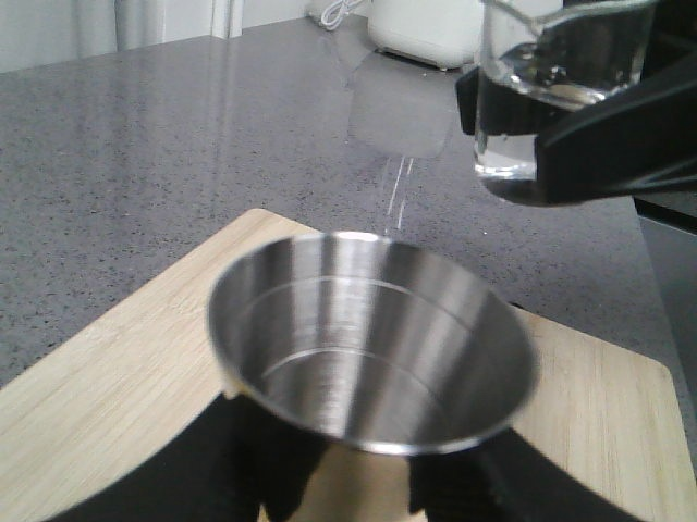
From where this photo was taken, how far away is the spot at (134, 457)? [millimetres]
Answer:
196 millimetres
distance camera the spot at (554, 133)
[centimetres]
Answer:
14.0 centimetres
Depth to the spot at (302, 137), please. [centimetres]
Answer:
55.1 centimetres
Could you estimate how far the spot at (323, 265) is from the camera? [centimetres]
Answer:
9.9 centimetres
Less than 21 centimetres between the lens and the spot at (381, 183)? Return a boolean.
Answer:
false
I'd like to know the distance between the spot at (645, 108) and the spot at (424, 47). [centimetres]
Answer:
86.6 centimetres
